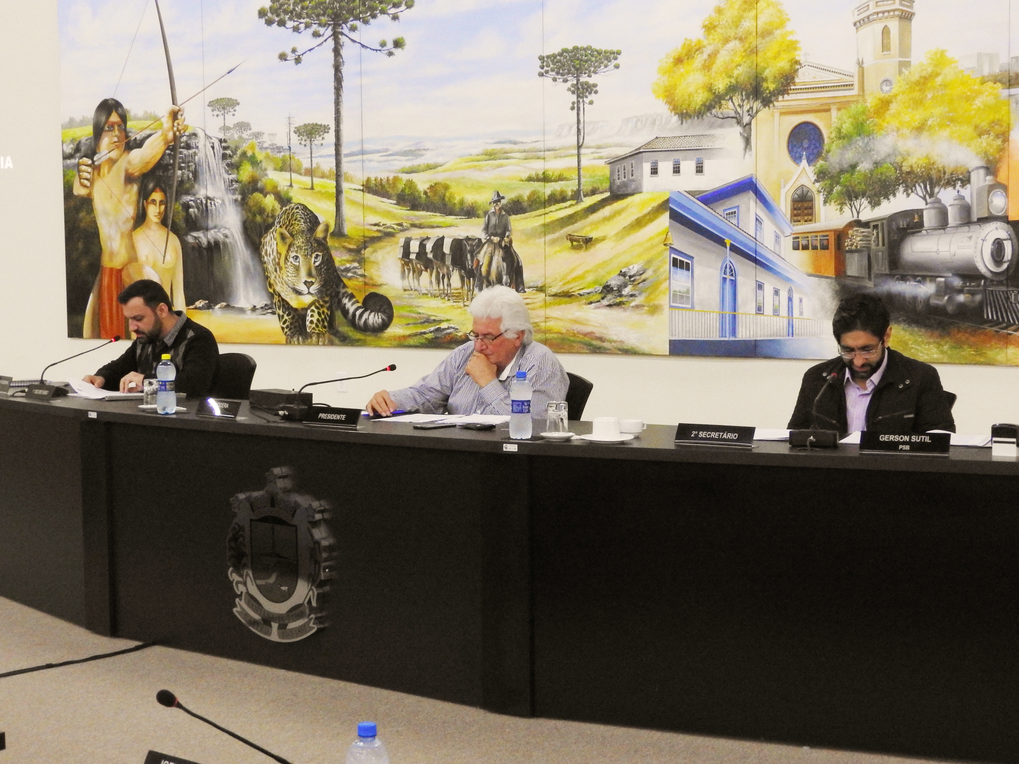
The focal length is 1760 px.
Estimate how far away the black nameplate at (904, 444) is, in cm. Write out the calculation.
Edges: (859, 443), (950, 445)
Real span across the line of sight ≈ 24.9 cm
Span in pixels = √((950 - 859)² + (445 - 443)²) = 91 px
Depth = focal length × real span / span in pixels = 1760 × 24.9 / 91 = 481.6 cm
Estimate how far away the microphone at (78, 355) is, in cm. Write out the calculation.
Edges: (38, 383), (119, 335)
Real span across the line of sight ≈ 37.6 cm
Span in pixels = √((119 - 38)² + (383 - 335)²) = 94 px
Depth = focal length × real span / span in pixels = 1760 × 37.6 / 94 = 704.0 cm
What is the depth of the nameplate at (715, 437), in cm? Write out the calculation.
Edges: (675, 433), (753, 438)
Real span across the line of sight ≈ 22.7 cm
Span in pixels = √((753 - 675)² + (438 - 433)²) = 78 px
Depth = focal length × real span / span in pixels = 1760 × 22.7 / 78 = 512.2 cm
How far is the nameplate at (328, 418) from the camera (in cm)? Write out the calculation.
Edges: (305, 414), (358, 420)
Real span across the line of sight ≈ 17.5 cm
Span in pixels = √((358 - 305)² + (420 - 414)²) = 53 px
Depth = focal length × real span / span in pixels = 1760 × 17.5 / 53 = 581.1 cm
